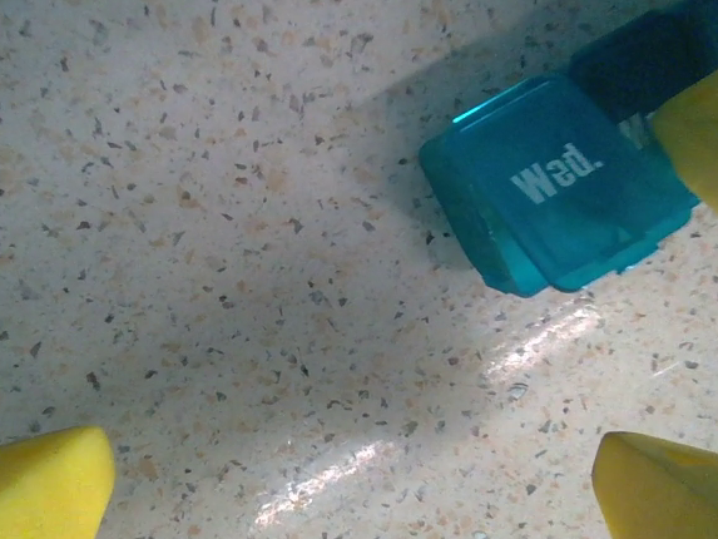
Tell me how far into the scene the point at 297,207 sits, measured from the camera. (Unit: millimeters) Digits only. 114
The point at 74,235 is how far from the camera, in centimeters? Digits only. 11
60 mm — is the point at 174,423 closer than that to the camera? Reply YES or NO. NO.
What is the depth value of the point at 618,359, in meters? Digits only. 0.13
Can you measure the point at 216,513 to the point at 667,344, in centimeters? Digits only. 13
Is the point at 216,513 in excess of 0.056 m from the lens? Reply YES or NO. YES.
